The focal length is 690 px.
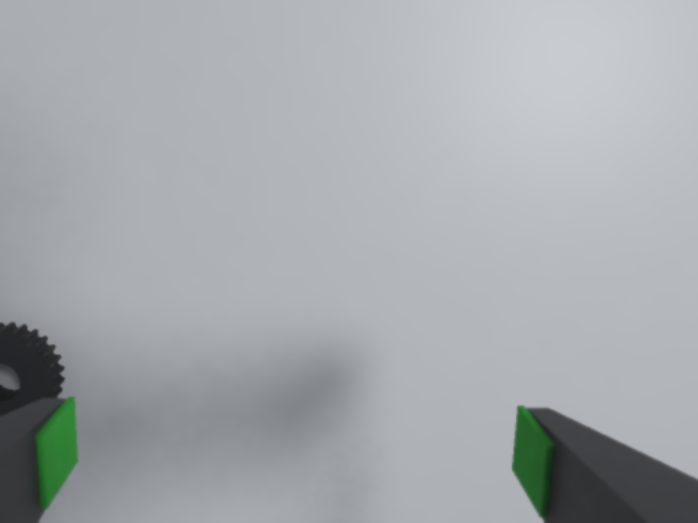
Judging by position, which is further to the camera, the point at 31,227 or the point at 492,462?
the point at 492,462

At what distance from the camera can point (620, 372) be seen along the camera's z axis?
230 mm

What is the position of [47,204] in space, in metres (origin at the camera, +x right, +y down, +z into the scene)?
(-0.094, -0.018, 0.209)

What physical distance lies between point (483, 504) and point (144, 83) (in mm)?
175

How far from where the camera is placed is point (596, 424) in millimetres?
233

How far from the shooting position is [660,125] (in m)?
0.215

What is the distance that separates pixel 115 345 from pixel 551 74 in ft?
0.522

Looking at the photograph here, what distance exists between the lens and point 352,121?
0.688 ft

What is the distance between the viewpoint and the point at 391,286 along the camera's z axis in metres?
0.220

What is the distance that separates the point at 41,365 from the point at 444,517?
14.1 cm

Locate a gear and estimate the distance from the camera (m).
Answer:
(12, 352), 0.208 m

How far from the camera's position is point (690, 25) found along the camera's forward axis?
0.210 m

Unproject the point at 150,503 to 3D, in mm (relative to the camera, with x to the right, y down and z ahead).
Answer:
(-67, 82, 230)

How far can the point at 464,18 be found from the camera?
206mm

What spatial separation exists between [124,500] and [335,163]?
133 mm

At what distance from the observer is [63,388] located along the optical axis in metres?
0.221

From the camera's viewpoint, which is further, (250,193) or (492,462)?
(492,462)
